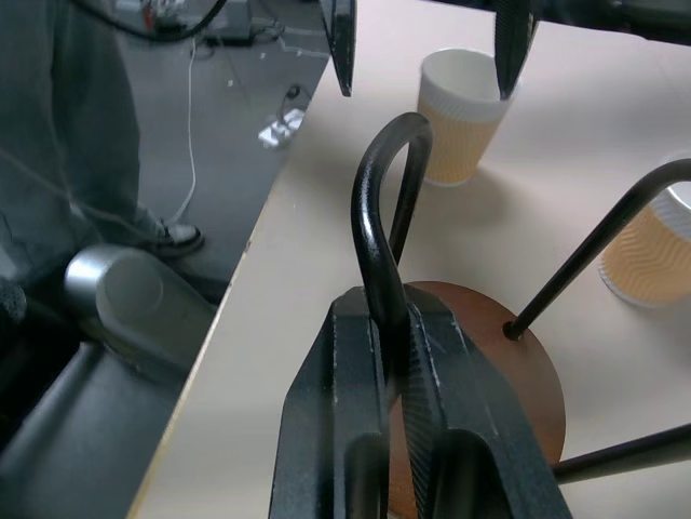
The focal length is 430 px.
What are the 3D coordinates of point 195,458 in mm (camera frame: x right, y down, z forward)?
(-72, 100, 212)

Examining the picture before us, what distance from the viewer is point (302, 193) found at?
330 mm

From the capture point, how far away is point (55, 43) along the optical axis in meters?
0.64

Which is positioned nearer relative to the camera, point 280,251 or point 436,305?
point 436,305

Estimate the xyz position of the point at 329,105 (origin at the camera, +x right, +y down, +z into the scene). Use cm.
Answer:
(-1.0, -14.7, 40.6)

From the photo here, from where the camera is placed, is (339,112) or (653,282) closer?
(653,282)

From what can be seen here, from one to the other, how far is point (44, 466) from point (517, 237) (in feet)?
3.33

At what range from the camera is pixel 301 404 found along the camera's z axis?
0.206 feet

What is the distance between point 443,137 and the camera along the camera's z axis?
1.033 feet

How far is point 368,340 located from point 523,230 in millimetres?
289

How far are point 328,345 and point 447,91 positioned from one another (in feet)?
0.85

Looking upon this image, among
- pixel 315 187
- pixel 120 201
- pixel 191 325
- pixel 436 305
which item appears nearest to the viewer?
pixel 436 305

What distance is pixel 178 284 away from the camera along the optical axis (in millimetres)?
452

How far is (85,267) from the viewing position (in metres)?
0.40

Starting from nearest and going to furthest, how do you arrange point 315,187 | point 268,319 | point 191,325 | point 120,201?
1. point 268,319
2. point 315,187
3. point 191,325
4. point 120,201

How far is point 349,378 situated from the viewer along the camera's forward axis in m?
0.07

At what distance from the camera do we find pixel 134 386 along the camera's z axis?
98.3 centimetres

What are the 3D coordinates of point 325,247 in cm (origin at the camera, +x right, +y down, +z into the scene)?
(-1.0, -0.9, 29.9)

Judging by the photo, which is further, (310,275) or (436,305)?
(310,275)

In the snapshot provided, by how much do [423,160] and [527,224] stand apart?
24.5 centimetres

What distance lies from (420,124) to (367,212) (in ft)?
0.10

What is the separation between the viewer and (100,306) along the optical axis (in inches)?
15.16
